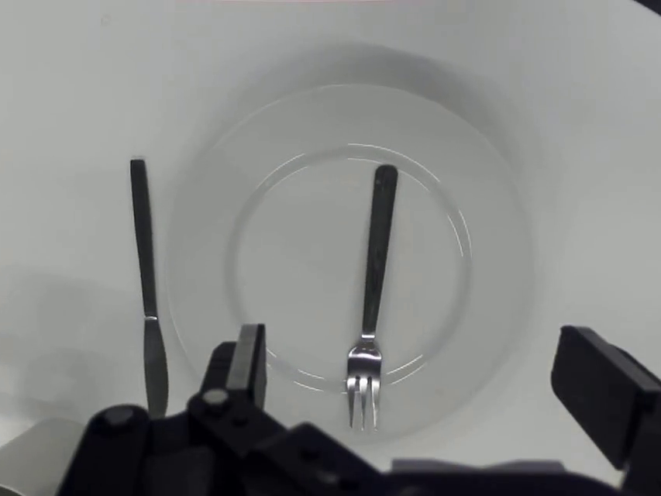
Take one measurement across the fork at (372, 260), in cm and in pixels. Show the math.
Actual size ≈ 18.0 cm
Edges: (361, 413), (380, 166)
Size in pixels = sqrt((380 - 361)^2 + (413 - 166)^2) = 248 px
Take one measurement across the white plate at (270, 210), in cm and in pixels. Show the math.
Actual size ≈ 26.0 cm
Edges: (191, 166), (510, 347)
Size in pixels = sqrt((510 - 191)^2 + (347 - 166)^2) = 367 px
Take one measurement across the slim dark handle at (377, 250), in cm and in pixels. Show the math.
Actual size ≈ 12.1 cm
Edges: (368, 334), (387, 165)
Size in pixels = sqrt((387 - 368)^2 + (334 - 165)^2) = 170 px
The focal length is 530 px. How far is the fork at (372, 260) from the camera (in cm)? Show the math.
Depth = focal length * actual size / size in pixels = 530 * 18.0 / 248 = 38.5 cm
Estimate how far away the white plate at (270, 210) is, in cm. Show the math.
Depth = focal length * actual size / size in pixels = 530 * 26.0 / 367 = 37.5 cm
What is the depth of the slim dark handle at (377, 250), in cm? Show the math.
Depth = focal length * actual size / size in pixels = 530 * 12.1 / 170 = 37.7 cm
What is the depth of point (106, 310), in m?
0.39
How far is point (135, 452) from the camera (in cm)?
9.7
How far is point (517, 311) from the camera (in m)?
0.38
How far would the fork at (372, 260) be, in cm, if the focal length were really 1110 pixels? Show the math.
Depth = focal length * actual size / size in pixels = 1110 * 18.0 / 248 = 80.6 cm
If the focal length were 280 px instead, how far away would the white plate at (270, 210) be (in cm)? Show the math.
Depth = focal length * actual size / size in pixels = 280 * 26.0 / 367 = 19.8 cm
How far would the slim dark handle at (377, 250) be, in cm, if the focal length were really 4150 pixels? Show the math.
Depth = focal length * actual size / size in pixels = 4150 * 12.1 / 170 = 295.4 cm
